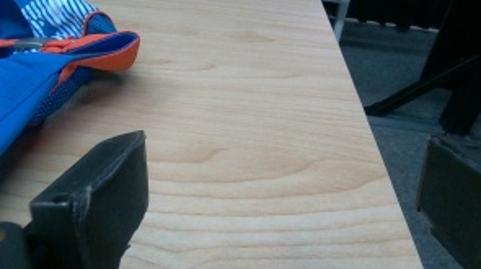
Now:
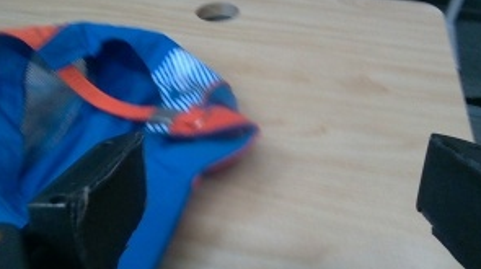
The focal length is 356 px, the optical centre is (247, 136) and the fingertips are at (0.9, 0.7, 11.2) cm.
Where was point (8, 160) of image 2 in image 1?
out of view
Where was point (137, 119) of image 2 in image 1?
[0, 47]
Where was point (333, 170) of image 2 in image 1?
[222, 93]
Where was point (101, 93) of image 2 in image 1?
out of view
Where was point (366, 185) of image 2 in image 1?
[255, 103]
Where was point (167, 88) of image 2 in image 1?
[39, 22]
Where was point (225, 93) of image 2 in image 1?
[105, 23]
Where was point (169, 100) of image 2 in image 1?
[41, 34]
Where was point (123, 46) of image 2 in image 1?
out of view
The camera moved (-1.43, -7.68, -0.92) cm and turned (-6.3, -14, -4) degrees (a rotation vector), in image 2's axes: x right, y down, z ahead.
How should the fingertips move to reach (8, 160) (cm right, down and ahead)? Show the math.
Match in image 1: out of view, so can't triangulate
Depth: about 23.5 cm
Right of the camera = (x - centre x) * depth / focal length = (8 - 247) * 23.5 / 356 = -15.8 cm
Down from the camera = (y - centre y) * depth / focal length = (160 - 136) * 23.5 / 356 = 1.6 cm
Offset = (right, down, depth) - fingertips = (-15.8, 1.6, 23.5) - (0.9, 0.7, 11.2) = (-16.7, 0.9, 12.3) cm
Between the fingers? no
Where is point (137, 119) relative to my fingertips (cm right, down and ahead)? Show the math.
Match in image 1: (0, 47)
Lens distortion: small
Without the rotation = (0, 47) rotated by (6.3, 14, 4) degrees = (113, 5)
Shift in y = 5 - 119 = -114 px
Pixels from centre = 5 - 136 = -131 px
Depth = (focal length * move down - pixels from centre * move ahead) / shift = (356 * (-7.68) - (-131) * (-0.92)) / (-114) = (-2734.08 - 120.52) / (-114) = -2854.6 / (-114) = 25.0 cm
Right of the camera = (x - centre x) * depth / focal length = (137 - 247) * 25.0 / 356 = -7.7 cm
Down from the camera = (y - centre y) * depth / focal length = (119 - 136) * 25.0 / 356 = -1.2 cm
Offset = (right, down, depth) - fingertips = (-7.7, -1.2, 25.0) - (0.9, 0.7, 11.2) = (-8.6, -1.9, 13.8) cm
Between the fingers? no
